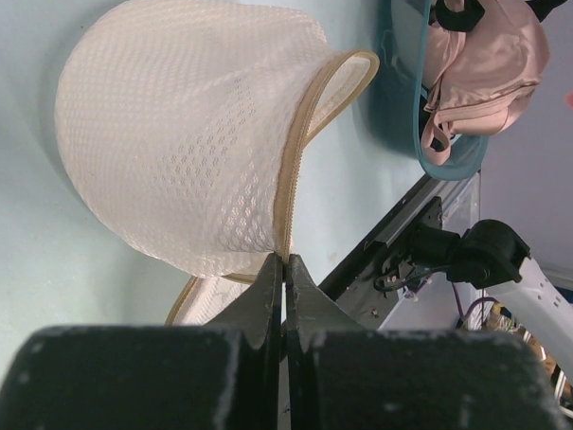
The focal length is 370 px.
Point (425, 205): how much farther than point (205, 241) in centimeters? 44.2 cm.
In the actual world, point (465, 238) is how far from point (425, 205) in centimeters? 11.4 cm.
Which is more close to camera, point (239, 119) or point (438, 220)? Point (239, 119).
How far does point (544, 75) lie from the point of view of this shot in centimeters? 61.4 cm.
